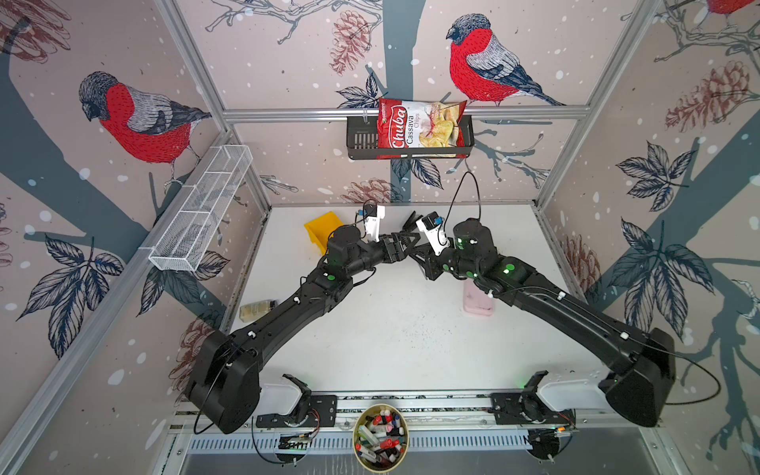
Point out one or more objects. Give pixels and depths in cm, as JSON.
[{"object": "red cassava chips bag", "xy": [406, 128], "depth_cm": 89.7}]
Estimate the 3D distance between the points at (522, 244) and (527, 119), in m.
0.448
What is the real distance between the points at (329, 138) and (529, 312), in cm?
81.8
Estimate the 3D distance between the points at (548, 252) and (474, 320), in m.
0.421
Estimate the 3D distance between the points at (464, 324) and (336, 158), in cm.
74.9
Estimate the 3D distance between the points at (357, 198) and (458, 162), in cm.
45.0
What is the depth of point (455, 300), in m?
0.951
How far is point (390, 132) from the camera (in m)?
0.897
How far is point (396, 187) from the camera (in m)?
1.225
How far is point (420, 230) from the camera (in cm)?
65.9
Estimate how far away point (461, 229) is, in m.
0.577
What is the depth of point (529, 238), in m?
1.117
